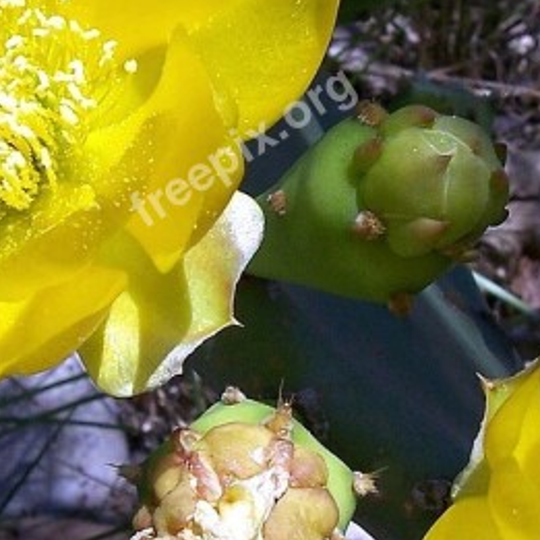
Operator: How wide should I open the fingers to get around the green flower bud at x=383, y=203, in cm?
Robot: 1.8 cm.
